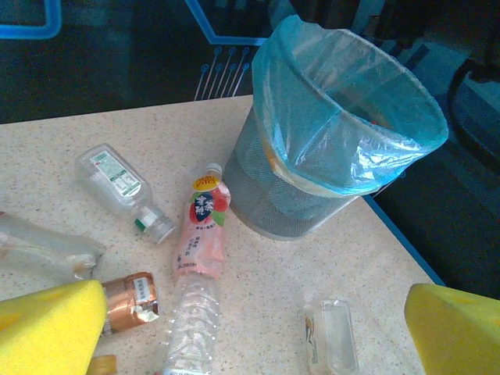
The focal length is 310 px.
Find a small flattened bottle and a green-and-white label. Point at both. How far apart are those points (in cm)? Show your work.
Small flattened bottle: at (332, 340), depth ≈ 41.7 cm
Green-and-white label: at (117, 180), depth ≈ 41.9 cm
Difference across the image ≈ 37.0 cm
Depth difference = 41.9 - 41.7 = 0.2 cm
Distance = sqrt(difference across the image^2 + depth difference^2) = sqrt(37.0^2 + 0.2^2) = 37.0 cm
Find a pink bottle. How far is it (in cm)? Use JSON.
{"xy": [201, 230], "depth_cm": 42.9}
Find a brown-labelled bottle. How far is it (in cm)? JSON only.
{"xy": [131, 301], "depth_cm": 33.9}
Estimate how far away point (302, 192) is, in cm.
43.0
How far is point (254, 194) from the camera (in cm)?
49.0
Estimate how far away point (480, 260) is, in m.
0.606
